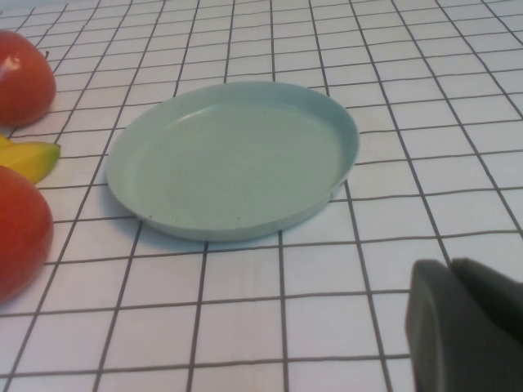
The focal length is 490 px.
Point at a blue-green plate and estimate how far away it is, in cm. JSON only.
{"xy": [232, 159], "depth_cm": 38.1}
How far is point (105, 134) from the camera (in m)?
0.436
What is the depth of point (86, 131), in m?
0.443
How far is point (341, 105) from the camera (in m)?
0.394
